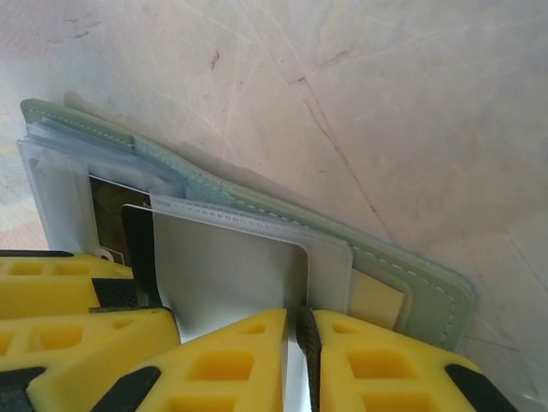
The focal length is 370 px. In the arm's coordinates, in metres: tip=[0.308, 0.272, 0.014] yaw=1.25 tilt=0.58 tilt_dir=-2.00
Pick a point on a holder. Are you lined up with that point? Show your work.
Holder: pixel (417, 286)
Where the gripper would land: (300, 327)
Error right in the image ≈ 0.027 m
Error up in the image ≈ 0.021 m
Image right, in the arm's axes = (cos(yaw), sin(yaw)) = (cos(1.25), sin(1.25)) = (0.315, 0.949)
Image up, in the arm's axes = (-sin(yaw), cos(yaw)) = (-0.949, 0.315)
Move = error right · image right + error up · image up = 0.027 · (0.315, 0.949) + 0.021 · (-0.949, 0.315) = (-0.011, 0.032) m
New position = tip + move = (0.308, 0.272) + (-0.011, 0.032) = (0.297, 0.304) m
Distance to move = √((-0.011)² + 0.032²) = 0.034 m
Lined up (within 0.02 m)? 0.034 ≥ 0.02, so no
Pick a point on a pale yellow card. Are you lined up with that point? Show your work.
Pale yellow card: pixel (374, 298)
Where the gripper would land: (300, 327)
Error right in the image ≈ 0.018 m
Error up in the image ≈ 0.015 m
Image right, in the arm's axes = (cos(yaw), sin(yaw)) = (cos(1.25), sin(1.25)) = (0.315, 0.949)
Image up, in the arm's axes = (-sin(yaw), cos(yaw)) = (-0.949, 0.315)
Move = error right · image right + error up · image up = 0.018 · (0.315, 0.949) + 0.015 · (-0.949, 0.315) = (-0.009, 0.022) m
New position = tip + move = (0.308, 0.272) + (-0.009, 0.022) = (0.299, 0.294) m
Distance to move = √((-0.009)² + 0.022²) = 0.024 m
Lined up (within 0.02 m)? 0.024 ≥ 0.02, so no
